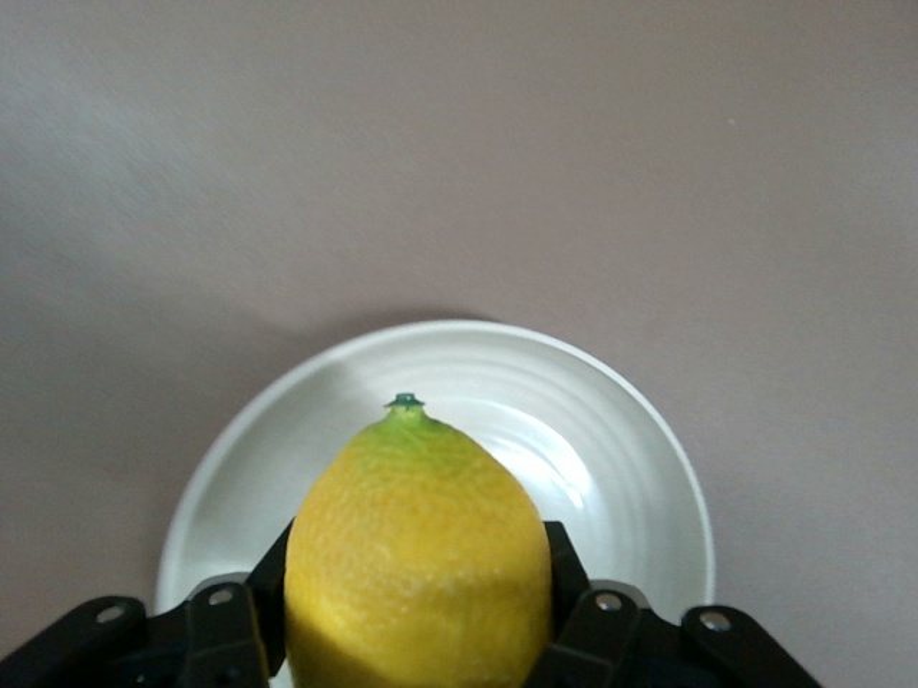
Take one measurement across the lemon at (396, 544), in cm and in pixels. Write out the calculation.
Actual span ≈ 5.7 cm
Edge pixels: (287, 544), (547, 544)
Span in pixels = 547 - 287 = 260 px
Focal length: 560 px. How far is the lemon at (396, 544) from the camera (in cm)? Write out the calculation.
Depth = focal length × actual span / span in pixels = 560 × 5.7 / 260 = 12.3 cm
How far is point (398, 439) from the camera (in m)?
0.13
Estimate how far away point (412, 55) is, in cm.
20.8
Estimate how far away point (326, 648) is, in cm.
10.7
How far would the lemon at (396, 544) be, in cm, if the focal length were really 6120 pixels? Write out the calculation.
Depth = focal length × actual span / span in pixels = 6120 × 5.7 / 260 = 134.2 cm
